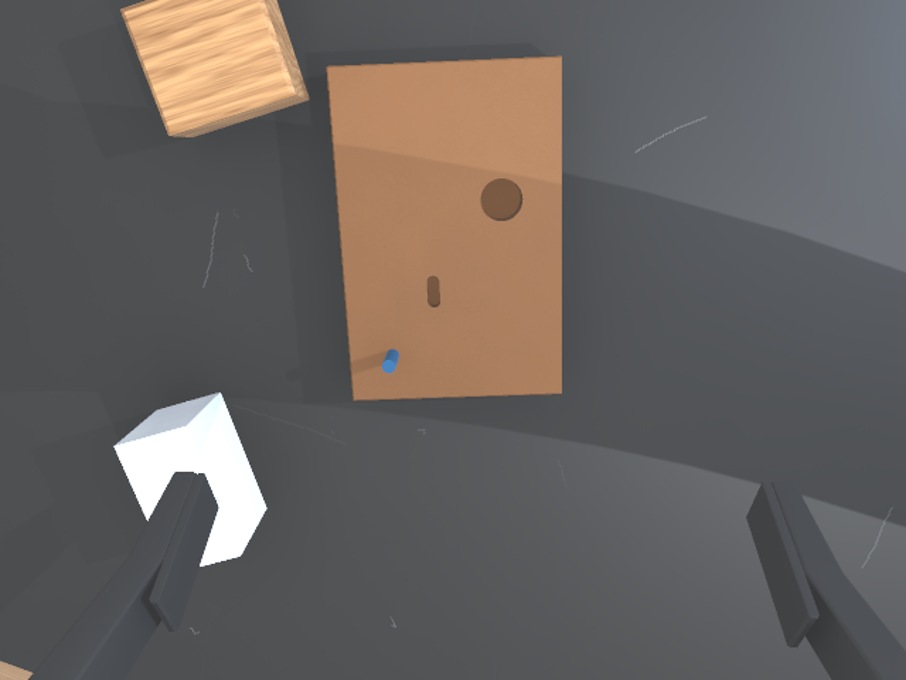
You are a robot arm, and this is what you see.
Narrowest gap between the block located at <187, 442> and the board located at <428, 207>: 49 millimetres
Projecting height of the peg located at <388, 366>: 12 millimetres
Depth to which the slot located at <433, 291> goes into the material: 5 millimetres
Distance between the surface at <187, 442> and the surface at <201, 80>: 110 millimetres
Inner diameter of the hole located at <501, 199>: 13 millimetres
